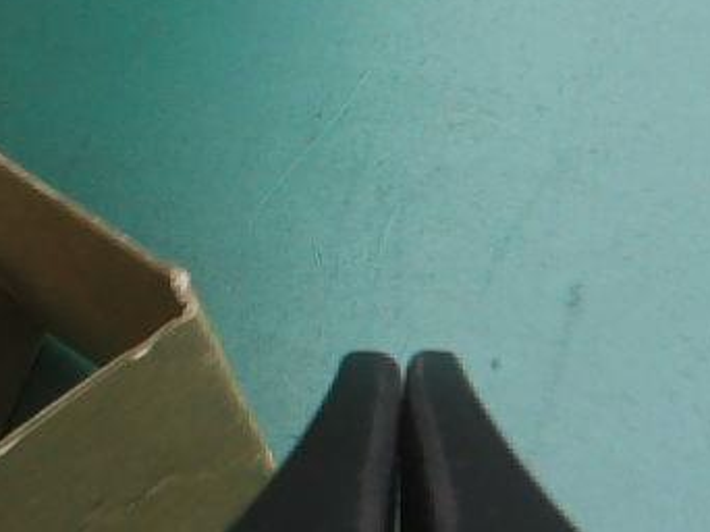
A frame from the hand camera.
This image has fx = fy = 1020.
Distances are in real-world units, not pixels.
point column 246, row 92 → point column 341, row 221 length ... 2.6 inches
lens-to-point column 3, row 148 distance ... 15.6 inches
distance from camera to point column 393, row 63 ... 15.9 inches
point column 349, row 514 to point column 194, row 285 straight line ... 11.6 inches
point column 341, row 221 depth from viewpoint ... 15.0 inches
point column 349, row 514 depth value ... 3.4 inches
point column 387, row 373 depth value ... 4.4 inches
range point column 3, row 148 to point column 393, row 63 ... 6.1 inches
